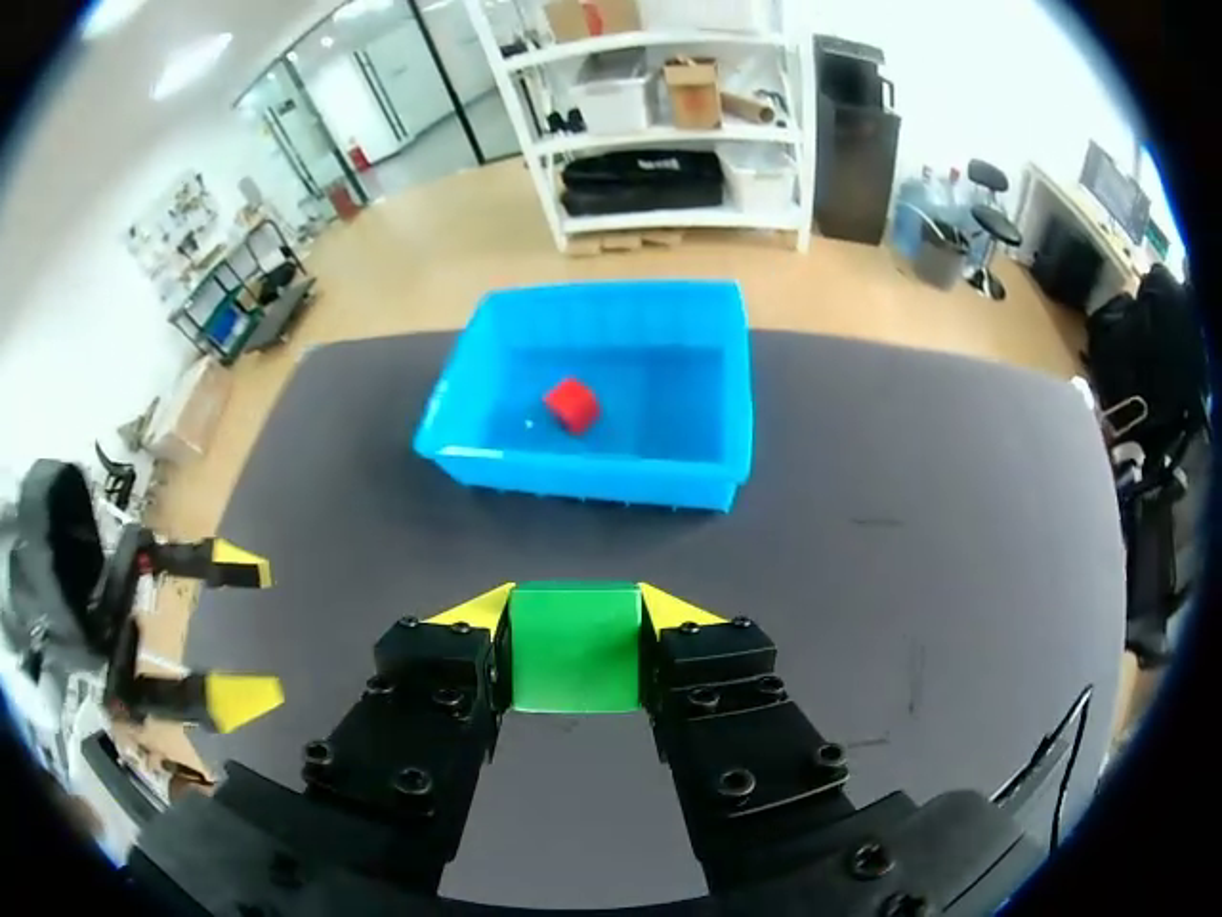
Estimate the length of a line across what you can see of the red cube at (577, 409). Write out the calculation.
Real size ≈ 4.2 cm
Edge pixels: (554, 386), (592, 424)
Apparent size = √((592 - 554)² + (424 - 386)²) = 54 px
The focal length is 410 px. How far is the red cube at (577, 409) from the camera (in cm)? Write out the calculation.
Depth = focal length × real size / apparent size = 410 × 4.2 / 54 = 31.9 cm
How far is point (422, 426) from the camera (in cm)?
27.8
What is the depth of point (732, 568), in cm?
25.2
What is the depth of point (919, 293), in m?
1.186
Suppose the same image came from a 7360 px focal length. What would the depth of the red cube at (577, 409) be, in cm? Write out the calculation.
Depth = focal length × real size / apparent size = 7360 × 4.2 / 54 = 572.4 cm
